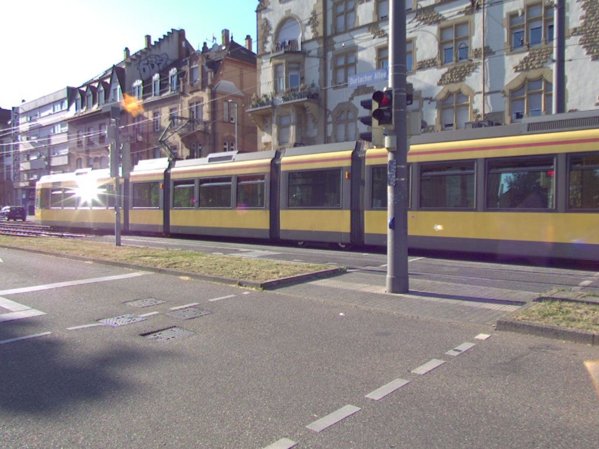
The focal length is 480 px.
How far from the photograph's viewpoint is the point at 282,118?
3443cm

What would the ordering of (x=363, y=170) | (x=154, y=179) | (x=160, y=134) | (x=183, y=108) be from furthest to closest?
(x=160, y=134) → (x=183, y=108) → (x=154, y=179) → (x=363, y=170)

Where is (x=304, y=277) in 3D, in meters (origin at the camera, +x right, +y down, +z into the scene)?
(0.09, 0.96, 9.17)

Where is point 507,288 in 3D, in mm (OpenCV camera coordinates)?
(3489, 1041, 8142)

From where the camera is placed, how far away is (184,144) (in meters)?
43.5

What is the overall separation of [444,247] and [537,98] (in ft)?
52.7

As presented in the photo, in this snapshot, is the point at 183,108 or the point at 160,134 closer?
the point at 183,108

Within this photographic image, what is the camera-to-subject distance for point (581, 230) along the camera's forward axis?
33.9 ft

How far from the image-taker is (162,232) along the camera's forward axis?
2100 centimetres

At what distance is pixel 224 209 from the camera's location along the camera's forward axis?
18211 millimetres

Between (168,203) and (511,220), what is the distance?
1413 centimetres

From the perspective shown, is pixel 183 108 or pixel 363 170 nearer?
pixel 363 170

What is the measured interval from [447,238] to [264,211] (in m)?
6.73

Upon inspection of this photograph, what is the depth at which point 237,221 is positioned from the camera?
1775cm

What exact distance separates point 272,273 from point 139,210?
48.2ft

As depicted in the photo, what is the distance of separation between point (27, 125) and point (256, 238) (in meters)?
66.1

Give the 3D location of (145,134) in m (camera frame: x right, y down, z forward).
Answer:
(-15.57, -8.87, 48.67)

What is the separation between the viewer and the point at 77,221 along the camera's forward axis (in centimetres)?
2651

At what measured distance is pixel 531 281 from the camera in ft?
30.1

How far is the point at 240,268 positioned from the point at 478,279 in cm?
466

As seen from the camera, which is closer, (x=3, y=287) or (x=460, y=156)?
(x=3, y=287)

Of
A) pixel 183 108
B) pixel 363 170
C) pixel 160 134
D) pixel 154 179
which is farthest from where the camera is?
pixel 160 134

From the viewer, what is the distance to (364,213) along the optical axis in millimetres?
14039
